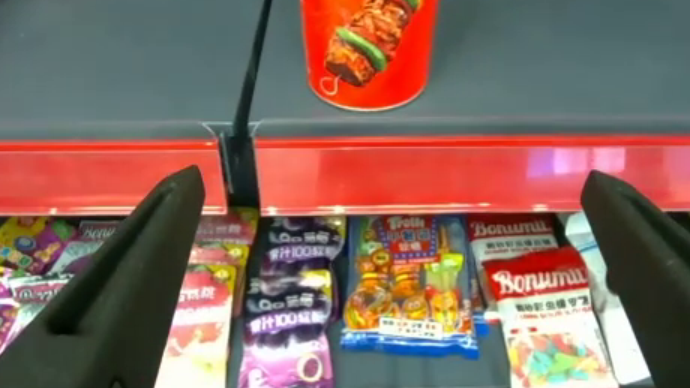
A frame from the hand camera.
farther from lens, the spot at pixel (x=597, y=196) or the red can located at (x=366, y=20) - the red can located at (x=366, y=20)
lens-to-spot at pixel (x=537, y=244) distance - 632mm
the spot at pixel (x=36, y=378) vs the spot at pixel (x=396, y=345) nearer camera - the spot at pixel (x=36, y=378)
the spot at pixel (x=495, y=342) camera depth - 583mm
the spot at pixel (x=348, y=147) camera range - 243mm
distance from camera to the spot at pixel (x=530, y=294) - 585mm
